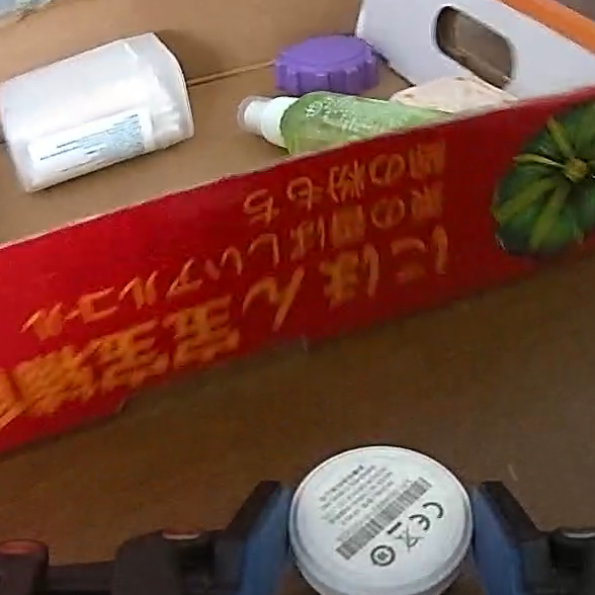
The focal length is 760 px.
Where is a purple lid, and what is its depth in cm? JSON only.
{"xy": [326, 64], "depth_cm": 36.0}
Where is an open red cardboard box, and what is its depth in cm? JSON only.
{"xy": [186, 287], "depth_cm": 19.7}
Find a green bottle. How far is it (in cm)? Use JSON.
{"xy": [347, 115], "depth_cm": 27.8}
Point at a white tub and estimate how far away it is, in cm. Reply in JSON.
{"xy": [93, 110], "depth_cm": 30.4}
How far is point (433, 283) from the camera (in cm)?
24.0
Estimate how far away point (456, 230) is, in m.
0.23
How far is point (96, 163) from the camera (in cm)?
31.4
